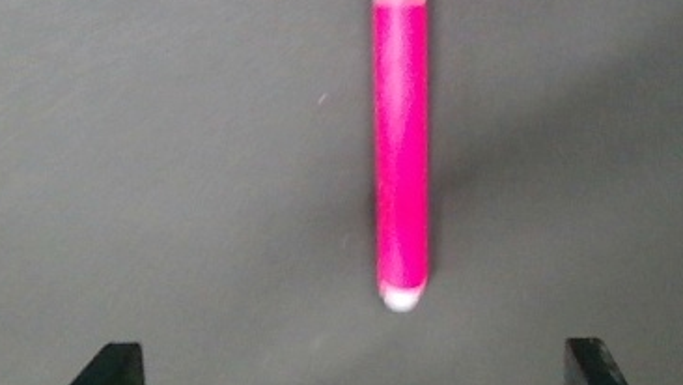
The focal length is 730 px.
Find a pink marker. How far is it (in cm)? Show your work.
Location: (400, 148)
Opposite edges: (373, 95), (427, 94)
Span in the image = sqrt((427 - 373)**2 + (95 - 94)**2) = 54 px
Real span ~ 1.7 cm
Depth = focal length * real span / span in the image = 730 * 1.7 / 54 = 23.0 cm
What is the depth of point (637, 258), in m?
0.250
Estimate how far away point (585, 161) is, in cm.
24.0
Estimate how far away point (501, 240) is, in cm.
24.6
